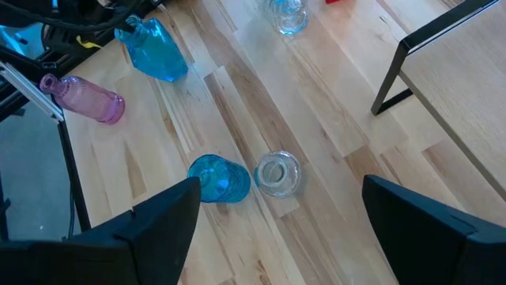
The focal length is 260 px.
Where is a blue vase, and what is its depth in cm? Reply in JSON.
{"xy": [156, 58], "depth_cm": 40.3}
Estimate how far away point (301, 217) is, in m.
0.369
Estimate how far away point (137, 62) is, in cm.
40.1
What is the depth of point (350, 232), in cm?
34.6
